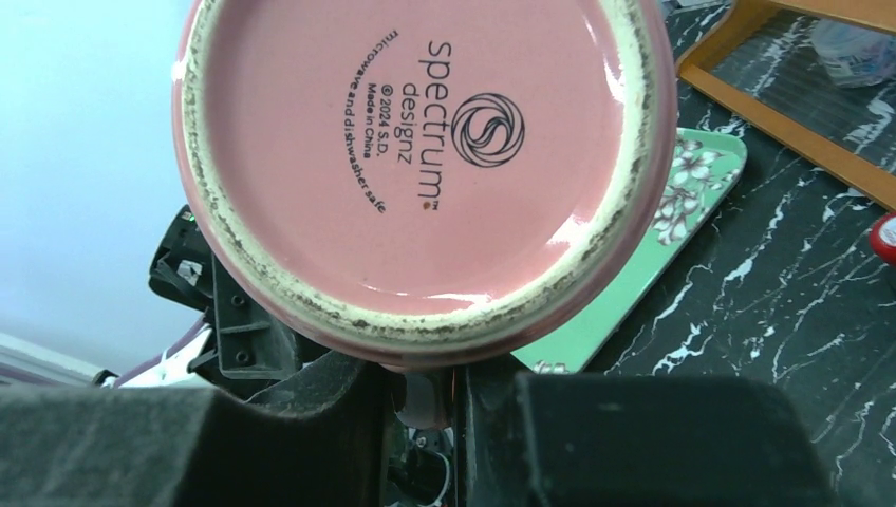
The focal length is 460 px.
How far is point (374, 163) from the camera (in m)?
0.081
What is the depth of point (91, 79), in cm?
57.0
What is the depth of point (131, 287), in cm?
66.9
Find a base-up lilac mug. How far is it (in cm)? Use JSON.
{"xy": [424, 142], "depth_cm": 8.0}
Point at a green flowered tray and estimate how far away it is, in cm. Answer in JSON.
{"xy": [710, 153], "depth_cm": 51.8}
